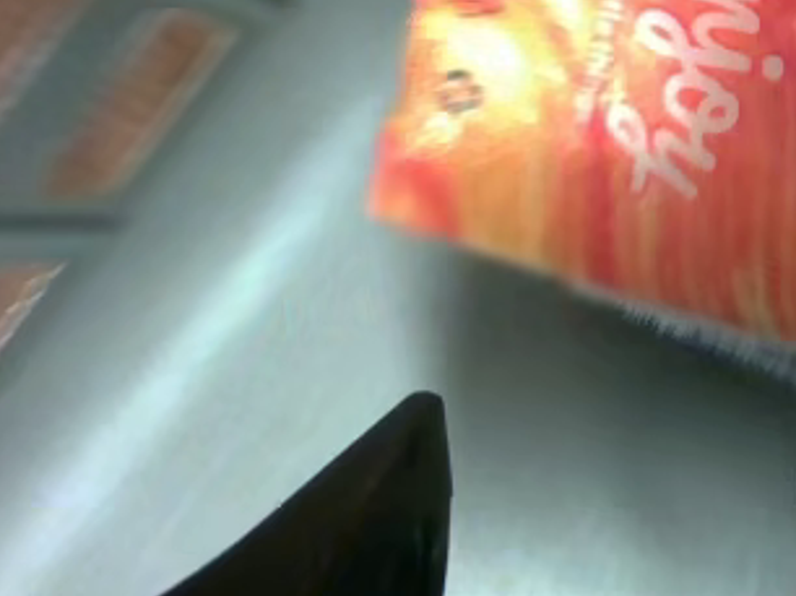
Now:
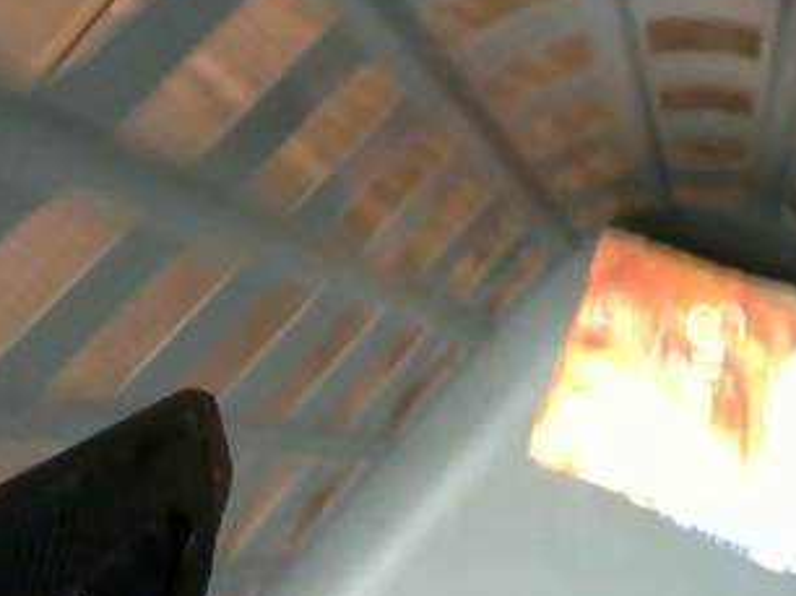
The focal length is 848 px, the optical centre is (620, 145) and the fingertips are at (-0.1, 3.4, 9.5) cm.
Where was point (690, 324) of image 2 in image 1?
out of view
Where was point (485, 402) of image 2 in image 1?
[285, 147]
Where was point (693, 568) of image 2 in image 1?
[680, 412]
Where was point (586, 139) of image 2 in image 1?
out of view
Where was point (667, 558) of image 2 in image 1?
[634, 391]
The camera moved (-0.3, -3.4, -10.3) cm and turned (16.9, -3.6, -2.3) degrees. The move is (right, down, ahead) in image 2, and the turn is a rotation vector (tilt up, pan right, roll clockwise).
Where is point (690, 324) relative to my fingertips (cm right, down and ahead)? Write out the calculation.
Same point in image 1: out of view, so can't triangulate
Depth by eye ≈ 19.2 cm
Right of the camera = (x − centre x) × depth / focal length = (690 − 620) × 19.2 / 848 = 1.6 cm
Down from the camera = (y − centre y) × depth / focal length = (324 − 145) × 19.2 / 848 = 4.1 cm
Offset = (right, down, depth) − fingertips = (1.6, 4.1, 19.2) − (-0.1, 3.4, 9.5) = (1.7, 0.7, 9.7) cm
Would closing now pinch that exact spot? no
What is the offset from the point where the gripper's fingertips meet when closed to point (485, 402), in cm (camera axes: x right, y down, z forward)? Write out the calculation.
Same point in image 1: (285, 147)
Lens distortion: small
With the camera's turn undone = (285, 147) rotated by (-16.9, 3.6, 2.3) degrees = (328, 389)
Parallax in x = 328 − 485 = -157 px
Pixels from centre = 328 − 620 = -292 px
Depth = (focal length × move right − pixels from centre × move ahead) / parallax = (848 × (-0.3) − (-292) × (-10.3)) / (-157) = (-254.4 − 3007.6) / (-157) = -3262 / (-157) = 20.8 cm
Right of the camera = (x − centre x) × depth / focal length = (485 − 620) × 20.8 / 848 = -3.3 cm
Down from the camera = (y − centre y) × depth / focal length = (402 − 145) × 20.8 / 848 = 6.3 cm
Offset = (right, down, depth) − fingertips = (-3.3, 6.3, 20.8) − (-0.1, 3.4, 9.5) = (-3.2, 2.9, 11.3) cm
Would closing now pinch that exact spot? no
